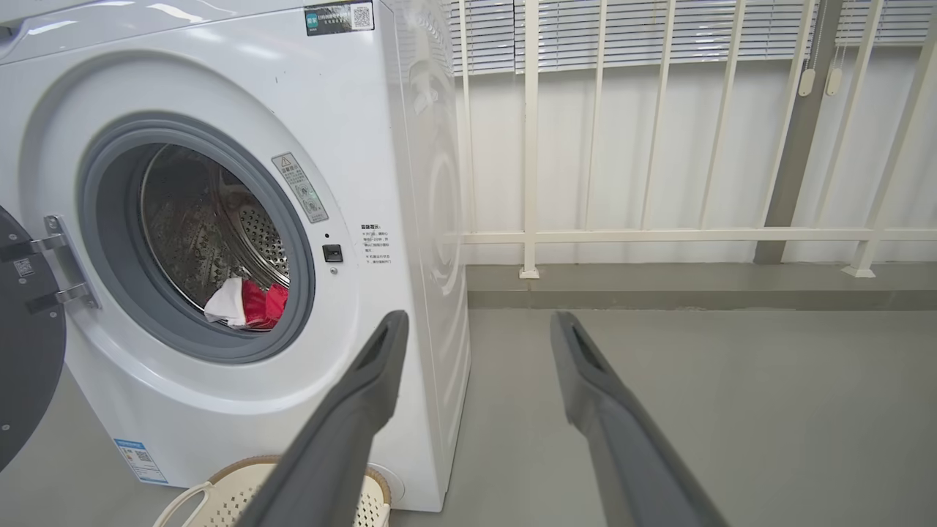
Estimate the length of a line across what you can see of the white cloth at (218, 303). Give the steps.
True span ≈ 6.2 cm
Edges: (205, 305), (242, 302)
Span in the image = √((242 − 205)² + (305 − 302)²) = 37 px
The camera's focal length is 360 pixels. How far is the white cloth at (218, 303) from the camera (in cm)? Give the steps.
Distance from the camera = focal length × true span / span in the image = 360 × 6.2 / 37 = 60.3 cm
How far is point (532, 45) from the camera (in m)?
1.127
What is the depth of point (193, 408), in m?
0.569
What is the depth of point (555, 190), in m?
1.407
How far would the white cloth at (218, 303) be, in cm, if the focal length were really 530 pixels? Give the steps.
Distance from the camera = focal length × true span / span in the image = 530 × 6.2 / 37 = 88.8 cm
